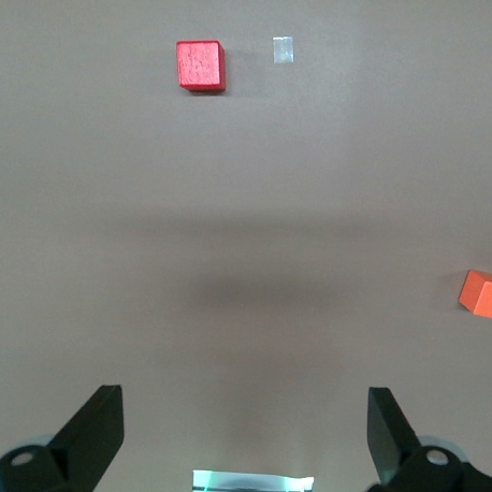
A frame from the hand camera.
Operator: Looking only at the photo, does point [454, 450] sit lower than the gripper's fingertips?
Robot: Yes
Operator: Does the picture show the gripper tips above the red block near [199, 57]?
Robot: No
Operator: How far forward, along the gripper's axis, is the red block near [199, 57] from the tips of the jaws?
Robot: 33.5 centimeters
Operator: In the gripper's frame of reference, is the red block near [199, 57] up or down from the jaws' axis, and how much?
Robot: 24.3 centimeters up
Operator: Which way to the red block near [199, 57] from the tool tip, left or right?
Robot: Left
